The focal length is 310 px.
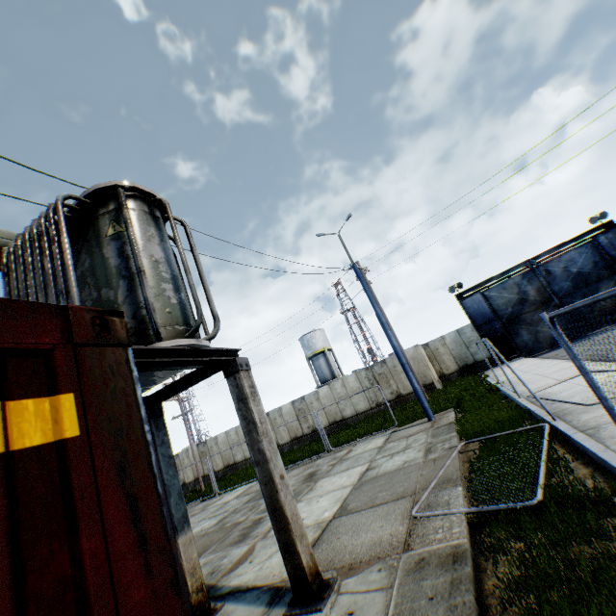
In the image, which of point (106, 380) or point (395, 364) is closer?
point (106, 380)

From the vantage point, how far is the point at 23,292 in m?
4.29

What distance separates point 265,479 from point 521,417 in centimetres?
737

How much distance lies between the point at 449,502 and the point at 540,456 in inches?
74.6

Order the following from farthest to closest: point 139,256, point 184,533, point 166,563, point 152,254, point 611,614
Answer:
point 184,533 > point 152,254 > point 139,256 > point 611,614 > point 166,563

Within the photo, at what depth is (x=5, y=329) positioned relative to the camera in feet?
3.56

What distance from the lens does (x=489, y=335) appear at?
23.3 metres

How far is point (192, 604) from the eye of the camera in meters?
4.76

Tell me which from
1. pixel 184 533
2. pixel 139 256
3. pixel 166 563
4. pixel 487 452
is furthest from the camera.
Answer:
pixel 487 452

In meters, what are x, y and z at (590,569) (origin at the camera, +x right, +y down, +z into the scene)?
(2.59, 2.40, 2.82)

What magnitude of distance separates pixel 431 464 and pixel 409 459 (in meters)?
1.29

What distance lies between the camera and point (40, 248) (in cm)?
435

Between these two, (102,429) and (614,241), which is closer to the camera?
(102,429)

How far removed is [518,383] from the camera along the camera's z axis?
42.1 feet

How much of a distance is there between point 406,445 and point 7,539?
443 inches

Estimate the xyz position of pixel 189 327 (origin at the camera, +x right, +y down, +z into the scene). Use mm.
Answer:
(-1761, 292, 4562)

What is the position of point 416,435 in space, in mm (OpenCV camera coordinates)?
(3983, 4691, 11328)

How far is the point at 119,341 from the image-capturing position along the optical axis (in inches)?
56.4

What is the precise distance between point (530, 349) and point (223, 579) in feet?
79.3

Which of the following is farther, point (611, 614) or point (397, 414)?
point (397, 414)

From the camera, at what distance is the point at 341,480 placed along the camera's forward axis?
954 cm

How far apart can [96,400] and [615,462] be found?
20.5 feet

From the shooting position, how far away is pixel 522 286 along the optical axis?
903 inches
